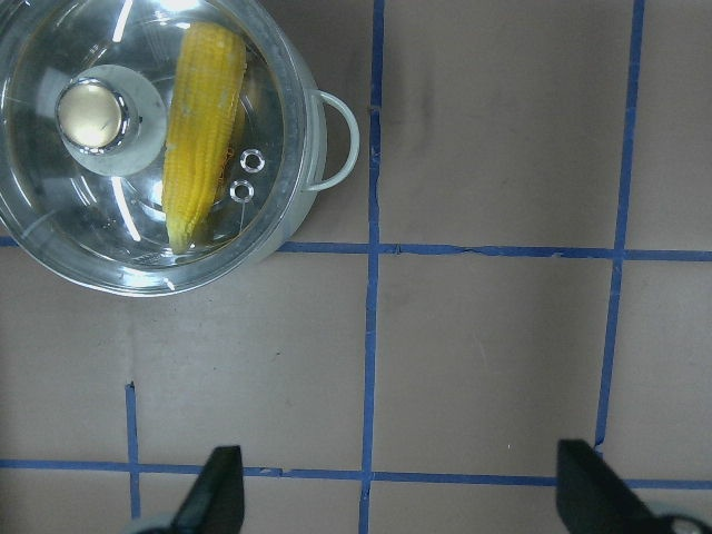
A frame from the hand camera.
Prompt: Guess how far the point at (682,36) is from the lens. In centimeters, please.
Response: 46.7

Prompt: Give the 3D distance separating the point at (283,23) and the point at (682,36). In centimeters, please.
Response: 36.4

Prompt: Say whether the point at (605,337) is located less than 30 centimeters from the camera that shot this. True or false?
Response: False

